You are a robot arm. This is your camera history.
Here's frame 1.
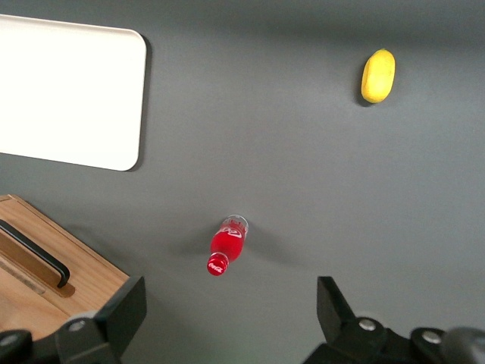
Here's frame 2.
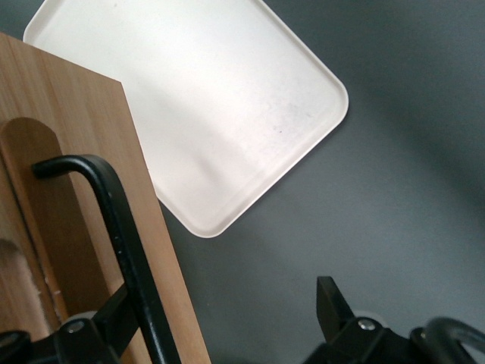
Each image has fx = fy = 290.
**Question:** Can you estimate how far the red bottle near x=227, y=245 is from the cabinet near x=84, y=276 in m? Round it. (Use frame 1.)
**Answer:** roughly 0.31 meters

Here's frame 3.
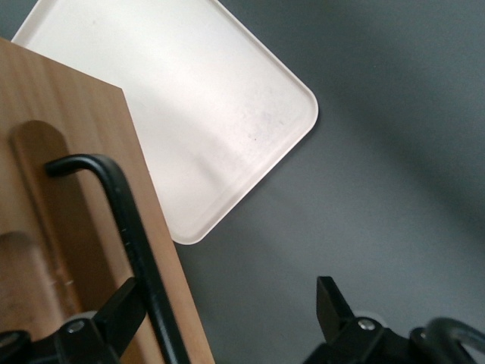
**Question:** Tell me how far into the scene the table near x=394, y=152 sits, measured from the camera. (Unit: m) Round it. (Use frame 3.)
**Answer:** roughly 0.36 meters

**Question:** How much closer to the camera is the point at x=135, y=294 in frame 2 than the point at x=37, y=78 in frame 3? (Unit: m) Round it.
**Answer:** 0.04 meters

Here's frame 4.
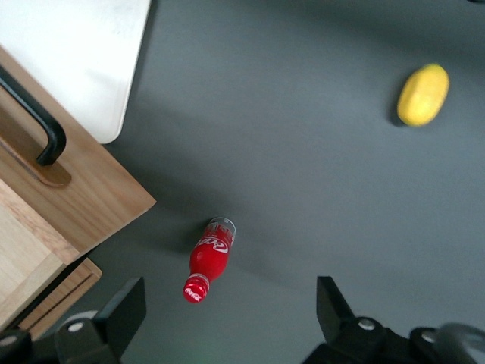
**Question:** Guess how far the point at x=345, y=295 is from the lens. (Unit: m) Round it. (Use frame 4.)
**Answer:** roughly 0.54 meters

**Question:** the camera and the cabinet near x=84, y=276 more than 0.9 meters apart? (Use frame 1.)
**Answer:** nope

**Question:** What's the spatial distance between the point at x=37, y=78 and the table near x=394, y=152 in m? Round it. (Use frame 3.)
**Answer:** roughly 0.36 meters

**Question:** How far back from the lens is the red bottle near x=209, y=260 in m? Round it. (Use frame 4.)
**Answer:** roughly 0.39 meters

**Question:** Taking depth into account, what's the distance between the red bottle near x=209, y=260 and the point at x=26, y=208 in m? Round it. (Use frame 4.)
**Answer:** roughly 0.24 meters

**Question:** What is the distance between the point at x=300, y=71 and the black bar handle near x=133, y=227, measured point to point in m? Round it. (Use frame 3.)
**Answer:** roughly 0.30 meters

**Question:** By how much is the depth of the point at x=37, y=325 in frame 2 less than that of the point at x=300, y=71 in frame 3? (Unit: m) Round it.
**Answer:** 0.25 meters

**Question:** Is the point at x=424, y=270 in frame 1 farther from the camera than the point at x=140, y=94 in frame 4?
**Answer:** yep

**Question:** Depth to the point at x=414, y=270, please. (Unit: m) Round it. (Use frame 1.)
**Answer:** roughly 0.58 meters

